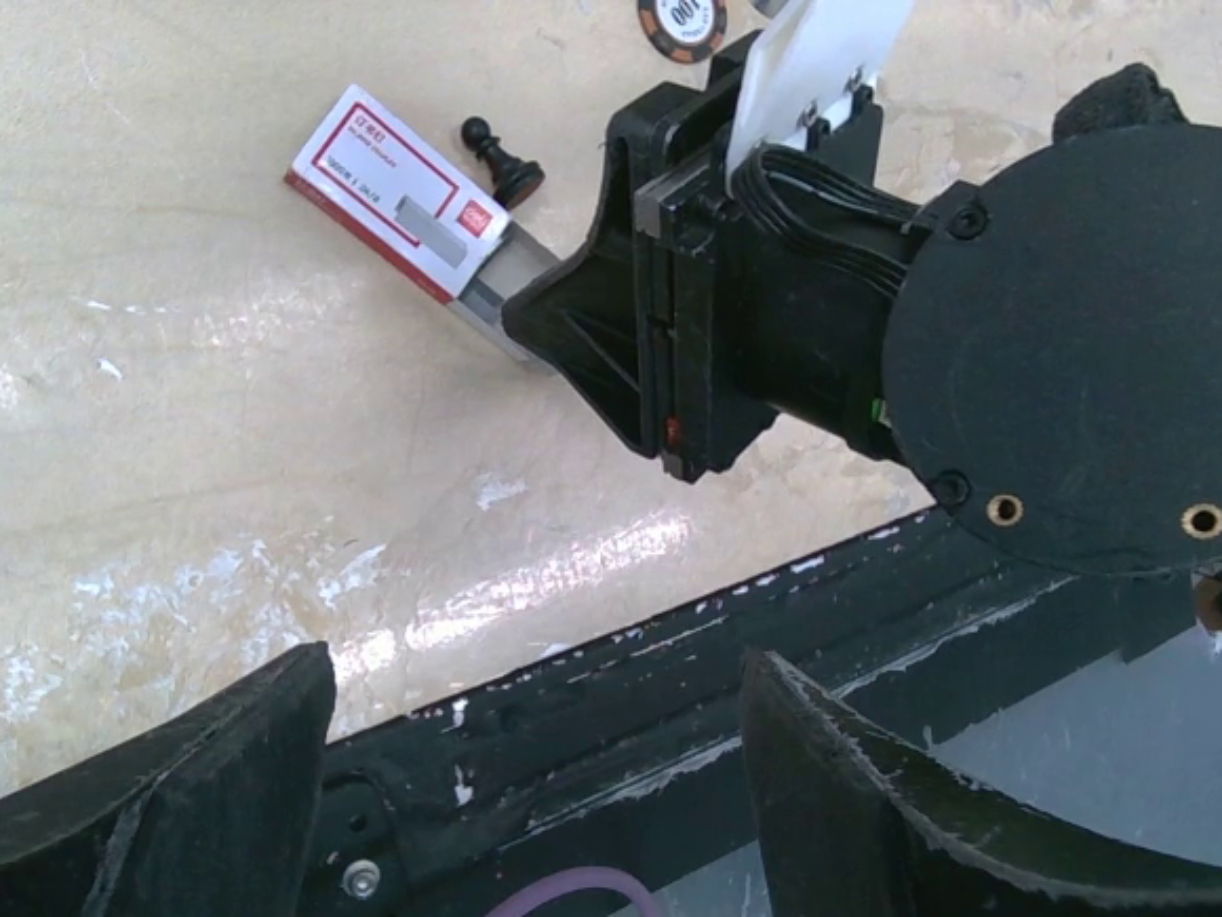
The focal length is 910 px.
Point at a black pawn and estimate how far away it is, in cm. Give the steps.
Pixel: (517, 178)
Edge pixels: (461, 126), (530, 195)
Span in pixels = √((530 - 461)² + (195 - 126)²) = 98 px
Physical span ≈ 3.5 cm
Distance = focal length · physical span / span in pixels = 910 · 3.5 / 98 = 32.5 cm
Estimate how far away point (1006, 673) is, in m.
0.46
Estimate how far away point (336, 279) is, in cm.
31.0
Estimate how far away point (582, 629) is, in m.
0.36
